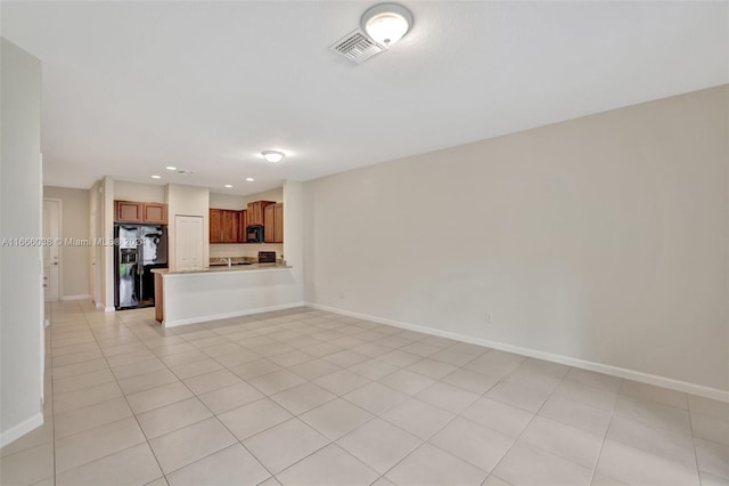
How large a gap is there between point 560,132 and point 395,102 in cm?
196

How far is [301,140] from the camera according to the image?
416 cm

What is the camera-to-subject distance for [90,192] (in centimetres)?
770

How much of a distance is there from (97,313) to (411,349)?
6.10 metres

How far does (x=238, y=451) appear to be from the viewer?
207cm

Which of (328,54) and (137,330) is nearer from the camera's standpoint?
(328,54)

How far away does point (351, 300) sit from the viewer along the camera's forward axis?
5879 mm

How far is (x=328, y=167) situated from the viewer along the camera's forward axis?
18.4ft

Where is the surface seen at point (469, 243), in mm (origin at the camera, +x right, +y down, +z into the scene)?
(1409, 8, 4254)

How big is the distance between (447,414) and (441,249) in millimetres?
2436

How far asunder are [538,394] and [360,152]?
3680 millimetres

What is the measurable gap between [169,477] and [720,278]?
14.4 ft

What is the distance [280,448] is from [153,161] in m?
4.92

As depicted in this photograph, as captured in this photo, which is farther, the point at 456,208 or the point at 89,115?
the point at 456,208

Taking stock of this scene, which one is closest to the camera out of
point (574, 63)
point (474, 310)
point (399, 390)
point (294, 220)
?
point (574, 63)

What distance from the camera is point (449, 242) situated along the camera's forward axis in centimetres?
446

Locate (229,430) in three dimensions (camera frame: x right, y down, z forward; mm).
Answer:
(-972, 1350, 2291)

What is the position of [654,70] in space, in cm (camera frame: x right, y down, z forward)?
(228, -136, 250)

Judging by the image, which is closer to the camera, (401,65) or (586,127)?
(401,65)

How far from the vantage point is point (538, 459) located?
1.99 metres

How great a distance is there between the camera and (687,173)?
2.87 meters

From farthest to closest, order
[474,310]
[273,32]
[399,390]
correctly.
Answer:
[474,310] → [399,390] → [273,32]

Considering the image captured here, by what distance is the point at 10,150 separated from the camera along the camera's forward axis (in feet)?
7.06
